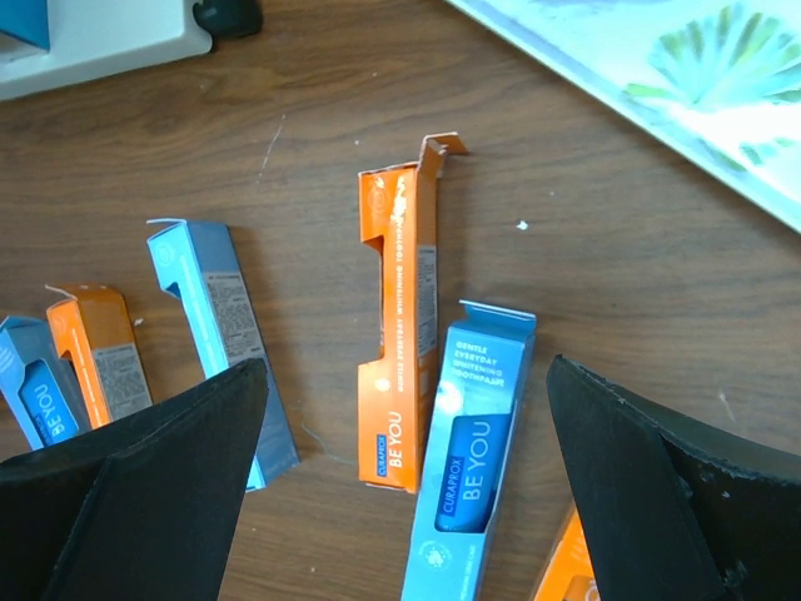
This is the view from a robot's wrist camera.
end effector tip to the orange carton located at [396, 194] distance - 108 mm.
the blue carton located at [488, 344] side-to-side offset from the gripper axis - Right: 37 mm.
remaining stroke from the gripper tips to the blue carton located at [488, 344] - 51 mm.
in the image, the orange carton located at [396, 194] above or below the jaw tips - Above.
